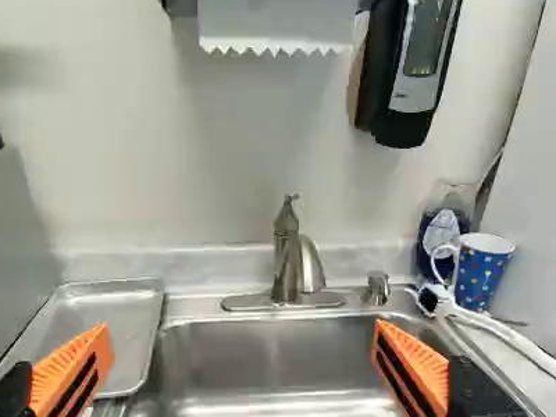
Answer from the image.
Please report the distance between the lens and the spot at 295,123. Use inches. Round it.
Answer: 27 inches
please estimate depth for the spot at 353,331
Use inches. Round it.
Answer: 26 inches
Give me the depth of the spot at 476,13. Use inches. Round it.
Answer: 26 inches
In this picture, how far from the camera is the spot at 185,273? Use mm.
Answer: 717 millimeters
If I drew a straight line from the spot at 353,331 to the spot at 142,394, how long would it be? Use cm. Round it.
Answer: 42 centimeters
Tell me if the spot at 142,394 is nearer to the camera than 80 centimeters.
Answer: Yep
